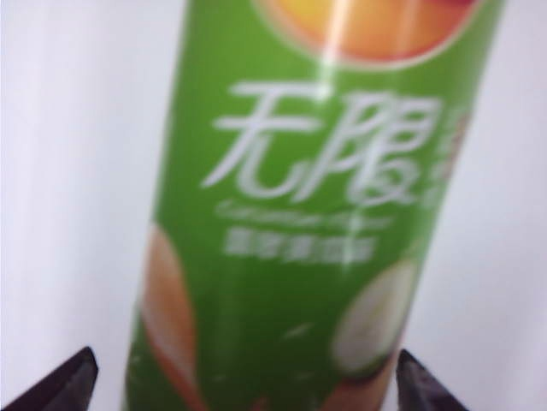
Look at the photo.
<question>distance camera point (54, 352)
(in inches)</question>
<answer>6.2 inches</answer>
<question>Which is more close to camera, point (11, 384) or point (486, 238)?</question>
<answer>Point (486, 238)</answer>
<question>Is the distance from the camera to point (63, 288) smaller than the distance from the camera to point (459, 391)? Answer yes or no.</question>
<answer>No</answer>
